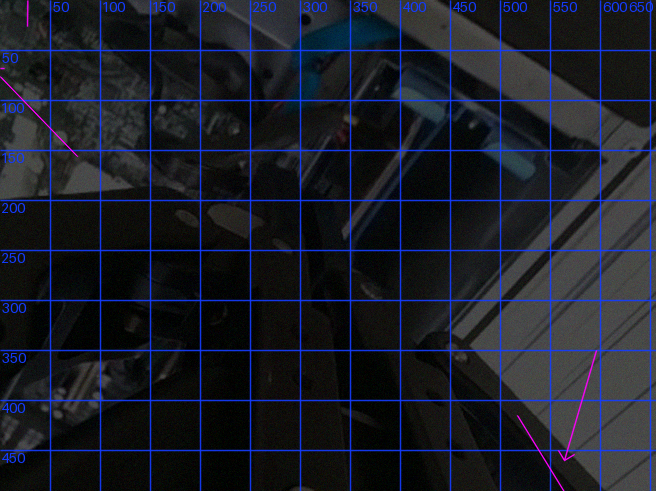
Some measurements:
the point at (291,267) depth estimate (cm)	11
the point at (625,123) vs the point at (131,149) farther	point at (131,149)
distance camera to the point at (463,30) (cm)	17
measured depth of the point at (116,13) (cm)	32
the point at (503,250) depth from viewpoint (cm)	22
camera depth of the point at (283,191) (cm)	15
